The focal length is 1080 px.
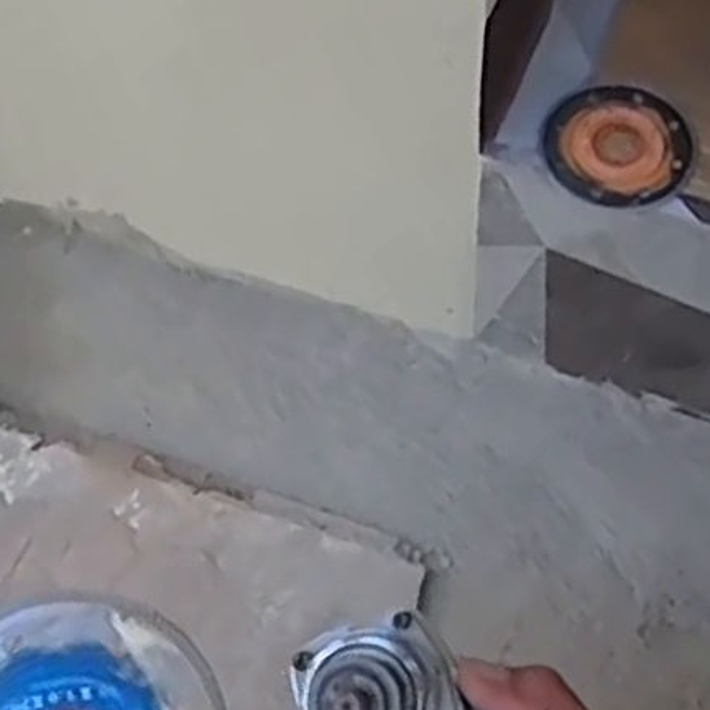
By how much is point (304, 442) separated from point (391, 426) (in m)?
0.063

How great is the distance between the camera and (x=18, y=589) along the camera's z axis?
70.1cm

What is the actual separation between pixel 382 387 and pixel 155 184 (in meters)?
0.215

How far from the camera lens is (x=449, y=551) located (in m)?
0.718

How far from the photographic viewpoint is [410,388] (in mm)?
784

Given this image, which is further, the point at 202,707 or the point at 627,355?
the point at 627,355

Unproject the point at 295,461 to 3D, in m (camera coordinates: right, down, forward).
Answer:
(-0.042, 0.077, 0.766)

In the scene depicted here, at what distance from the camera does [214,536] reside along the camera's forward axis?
714 mm

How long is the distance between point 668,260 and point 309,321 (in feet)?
0.940

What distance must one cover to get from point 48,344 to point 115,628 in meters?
0.554

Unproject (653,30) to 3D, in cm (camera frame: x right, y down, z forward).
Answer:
(18.1, -19.4, 66.6)

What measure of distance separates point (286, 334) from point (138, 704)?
1.663 feet

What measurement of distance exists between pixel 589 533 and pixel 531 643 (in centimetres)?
8.7

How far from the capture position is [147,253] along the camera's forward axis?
864mm

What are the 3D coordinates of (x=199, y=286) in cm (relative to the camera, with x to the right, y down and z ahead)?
(-11.7, -4.9, 83.8)

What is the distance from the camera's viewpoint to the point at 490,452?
0.755 m

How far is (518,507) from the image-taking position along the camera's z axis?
731mm

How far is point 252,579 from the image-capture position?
2.283 ft

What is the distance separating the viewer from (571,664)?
680 mm
